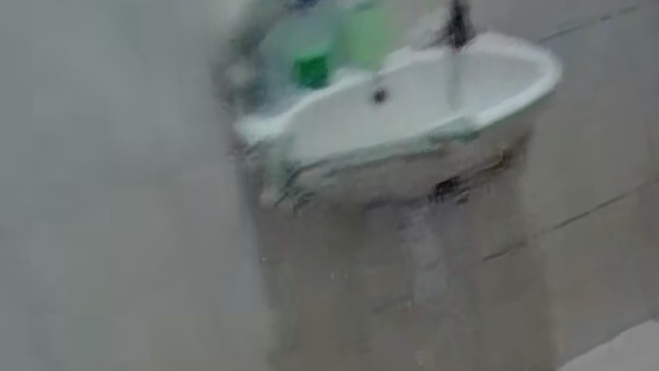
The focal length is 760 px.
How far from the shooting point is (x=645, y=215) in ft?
5.348

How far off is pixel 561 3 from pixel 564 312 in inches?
27.53

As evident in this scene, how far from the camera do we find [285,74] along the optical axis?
1.213 m

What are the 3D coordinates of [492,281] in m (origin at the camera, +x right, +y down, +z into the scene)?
(0.340, 0.199, 1.571)

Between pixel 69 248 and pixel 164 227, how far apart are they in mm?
171

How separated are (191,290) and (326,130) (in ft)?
1.716

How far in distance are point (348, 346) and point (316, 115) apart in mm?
605

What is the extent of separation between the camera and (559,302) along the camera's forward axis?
1.669 m

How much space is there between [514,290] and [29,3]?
1.134 m

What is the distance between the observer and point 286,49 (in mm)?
1159

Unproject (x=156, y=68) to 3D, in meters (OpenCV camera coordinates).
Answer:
(-0.241, -0.164, 1.070)

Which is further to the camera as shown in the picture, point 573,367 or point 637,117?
point 573,367

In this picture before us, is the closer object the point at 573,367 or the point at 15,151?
the point at 15,151

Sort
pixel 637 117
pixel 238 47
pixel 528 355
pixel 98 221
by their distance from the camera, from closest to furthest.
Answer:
1. pixel 238 47
2. pixel 98 221
3. pixel 637 117
4. pixel 528 355

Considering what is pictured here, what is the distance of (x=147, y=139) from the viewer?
4.036 ft

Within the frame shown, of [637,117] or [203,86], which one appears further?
[637,117]

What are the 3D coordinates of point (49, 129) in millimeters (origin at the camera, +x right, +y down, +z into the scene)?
(-402, -81, 1103)

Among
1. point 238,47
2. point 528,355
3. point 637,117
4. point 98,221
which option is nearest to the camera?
point 238,47

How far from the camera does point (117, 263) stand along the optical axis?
4.677 feet

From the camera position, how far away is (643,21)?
4.514 ft

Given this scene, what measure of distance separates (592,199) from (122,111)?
0.959 m

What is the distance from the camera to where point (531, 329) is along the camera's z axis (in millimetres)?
1663

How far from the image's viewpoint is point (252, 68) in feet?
3.832
